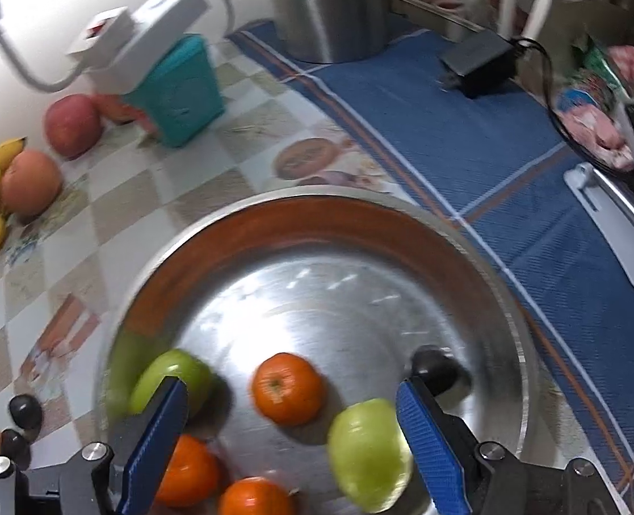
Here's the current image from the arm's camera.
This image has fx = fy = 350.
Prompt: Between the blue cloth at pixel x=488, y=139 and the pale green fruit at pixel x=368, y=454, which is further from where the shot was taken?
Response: blue cloth

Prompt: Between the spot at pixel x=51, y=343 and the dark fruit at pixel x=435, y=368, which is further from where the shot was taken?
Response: spot at pixel x=51, y=343

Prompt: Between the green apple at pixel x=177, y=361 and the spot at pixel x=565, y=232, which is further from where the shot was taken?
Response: spot at pixel x=565, y=232

